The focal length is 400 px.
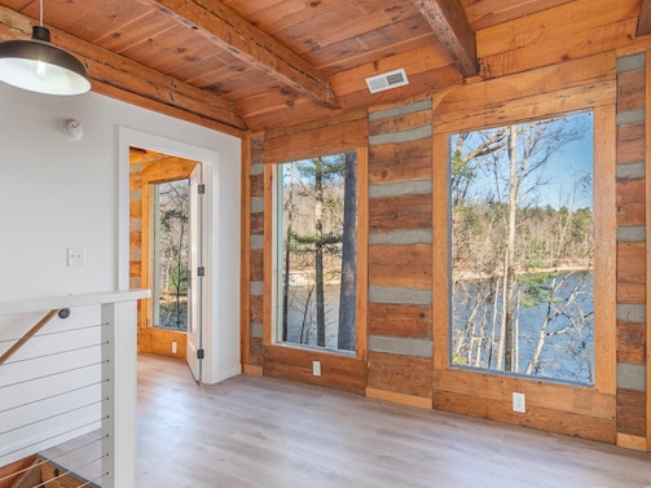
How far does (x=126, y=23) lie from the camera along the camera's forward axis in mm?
2712

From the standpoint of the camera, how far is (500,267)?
10.3 feet

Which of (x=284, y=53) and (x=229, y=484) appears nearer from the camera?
(x=229, y=484)

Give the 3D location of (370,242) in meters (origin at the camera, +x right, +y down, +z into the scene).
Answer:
(0.40, -0.01, 3.60)

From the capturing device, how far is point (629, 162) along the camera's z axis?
105 inches

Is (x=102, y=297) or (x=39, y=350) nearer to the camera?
(x=102, y=297)

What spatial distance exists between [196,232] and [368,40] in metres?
2.42

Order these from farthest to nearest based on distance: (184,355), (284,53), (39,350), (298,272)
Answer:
1. (184,355)
2. (298,272)
3. (284,53)
4. (39,350)

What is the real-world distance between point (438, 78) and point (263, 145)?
187cm

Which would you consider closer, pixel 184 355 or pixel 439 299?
pixel 439 299

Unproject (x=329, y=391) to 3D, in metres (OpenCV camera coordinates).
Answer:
(0.03, 1.36, 3.70)

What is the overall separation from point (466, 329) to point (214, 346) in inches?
92.5

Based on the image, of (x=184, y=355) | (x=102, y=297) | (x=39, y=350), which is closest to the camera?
(x=102, y=297)

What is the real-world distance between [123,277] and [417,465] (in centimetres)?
246

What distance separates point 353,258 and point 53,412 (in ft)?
8.63

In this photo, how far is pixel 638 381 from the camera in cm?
261

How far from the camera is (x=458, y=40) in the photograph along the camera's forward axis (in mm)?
2661

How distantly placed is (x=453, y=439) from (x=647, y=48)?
279 cm

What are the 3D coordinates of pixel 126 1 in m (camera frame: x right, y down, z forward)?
(-1.23, -1.48, 2.47)

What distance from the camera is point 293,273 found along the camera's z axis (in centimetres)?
418

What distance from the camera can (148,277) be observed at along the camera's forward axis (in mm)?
5226

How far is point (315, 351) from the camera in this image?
12.8 ft

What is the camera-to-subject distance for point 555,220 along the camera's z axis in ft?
9.68
